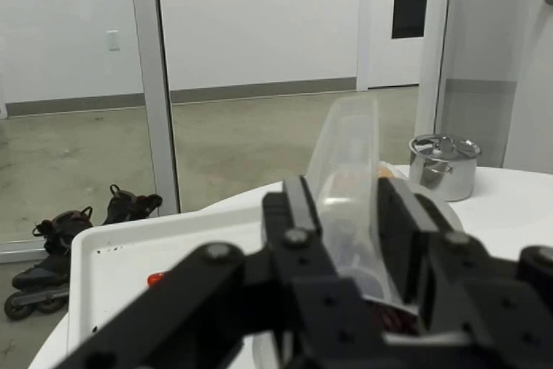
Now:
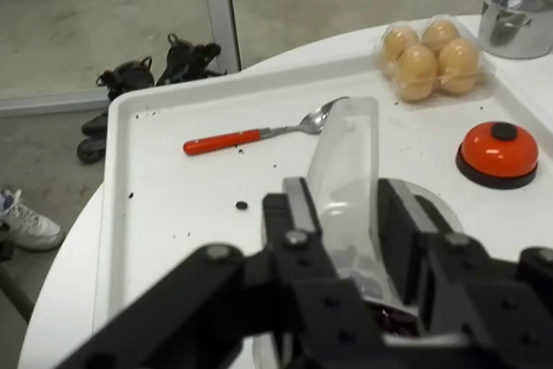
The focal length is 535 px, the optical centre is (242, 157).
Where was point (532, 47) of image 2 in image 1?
[456, 191]
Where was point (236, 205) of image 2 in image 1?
hidden
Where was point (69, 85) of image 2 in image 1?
[1, 236]
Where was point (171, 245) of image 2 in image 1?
out of view
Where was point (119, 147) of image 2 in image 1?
[83, 280]
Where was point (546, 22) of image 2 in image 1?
[464, 170]
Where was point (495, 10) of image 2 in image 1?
[422, 159]
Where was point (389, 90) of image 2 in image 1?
hidden
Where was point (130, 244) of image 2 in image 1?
out of view
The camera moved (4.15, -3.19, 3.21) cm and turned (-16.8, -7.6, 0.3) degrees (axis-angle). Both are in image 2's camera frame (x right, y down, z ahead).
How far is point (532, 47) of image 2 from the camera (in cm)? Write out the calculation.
Same point in image 1: (456, 191)
Lens distortion: small
Without the rotation = (456, 191) rotated by (16.8, 7.6, -0.3) degrees = (551, 27)
Shift in y = 27 - 47 = -20 px
Pixels from centre = 27 - 157 = -130 px
Depth = (focal length * move down - pixels from centre * move ahead) / shift = (535 * (-3.19) - (-130) * 3.21) / (-20) = (-1706.65 - (-417.3)) / (-20) = -1289.35 / (-20) = 64.5 cm
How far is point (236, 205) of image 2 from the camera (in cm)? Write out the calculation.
Same point in image 1: hidden, so can't triangulate
Depth by eye: about 52.5 cm
